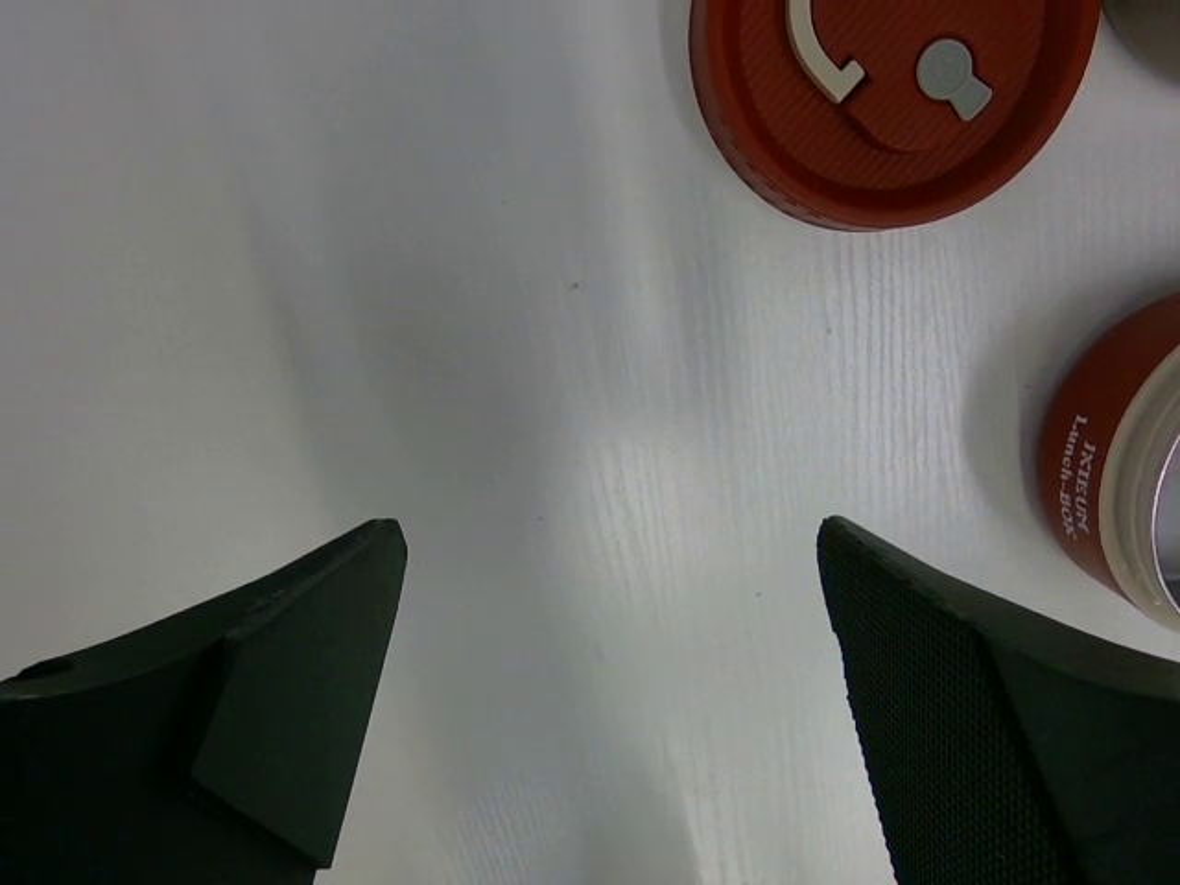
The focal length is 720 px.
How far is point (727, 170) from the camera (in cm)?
22.5
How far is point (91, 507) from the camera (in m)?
0.240
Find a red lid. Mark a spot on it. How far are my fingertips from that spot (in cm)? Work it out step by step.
Where the fingertips would meet: at (604, 536), depth ≈ 14.9 cm
Red lid: at (871, 115), depth ≈ 20.7 cm
Ahead = object depth - fingertip depth = 20.7 - 14.9 = 5.8 cm
Right of the fingertips ≈ 7.8 cm
Down from the fingertips ≈ -11.5 cm
Distance = √(ahead² + right² + down²) = √(5.8² + 7.8² + (-11.5)²) = 15.1 cm
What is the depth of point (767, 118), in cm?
21.0
